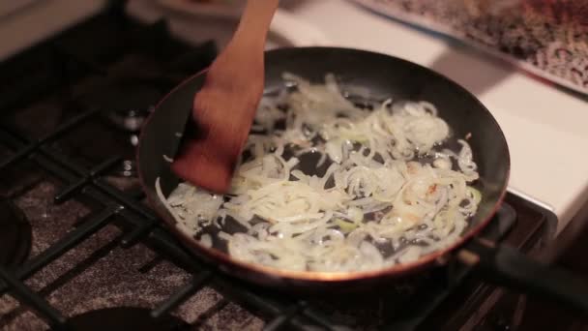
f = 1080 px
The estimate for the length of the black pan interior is 253 mm.
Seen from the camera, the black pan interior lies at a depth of 858 mm.
